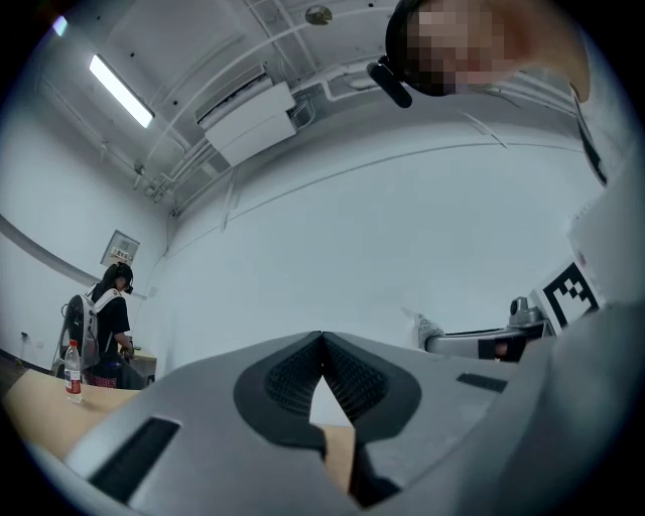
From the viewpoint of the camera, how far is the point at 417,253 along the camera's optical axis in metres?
0.614

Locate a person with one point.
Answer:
(109,323)

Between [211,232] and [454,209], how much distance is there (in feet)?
6.723

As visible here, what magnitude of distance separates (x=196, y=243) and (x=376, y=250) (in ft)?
6.338

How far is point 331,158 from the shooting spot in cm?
122.9

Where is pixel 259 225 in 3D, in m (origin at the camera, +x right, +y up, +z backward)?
(-0.483, 0.243, -1.119)

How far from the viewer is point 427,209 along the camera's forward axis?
0.678 m

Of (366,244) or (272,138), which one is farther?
(272,138)

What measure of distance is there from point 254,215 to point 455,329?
146.7cm

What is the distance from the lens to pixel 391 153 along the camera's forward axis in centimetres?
94.9

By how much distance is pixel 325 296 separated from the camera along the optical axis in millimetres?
692

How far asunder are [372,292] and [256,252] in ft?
2.572

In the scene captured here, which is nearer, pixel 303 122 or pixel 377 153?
pixel 377 153

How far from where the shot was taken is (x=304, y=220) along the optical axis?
3.129ft

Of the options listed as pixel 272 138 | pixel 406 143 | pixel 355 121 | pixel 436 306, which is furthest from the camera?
pixel 355 121

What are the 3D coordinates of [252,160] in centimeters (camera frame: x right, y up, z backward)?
(-94.8, 131.3, -177.7)

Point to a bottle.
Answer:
(72,369)

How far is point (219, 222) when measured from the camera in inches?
56.67

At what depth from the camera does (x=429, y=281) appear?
549mm
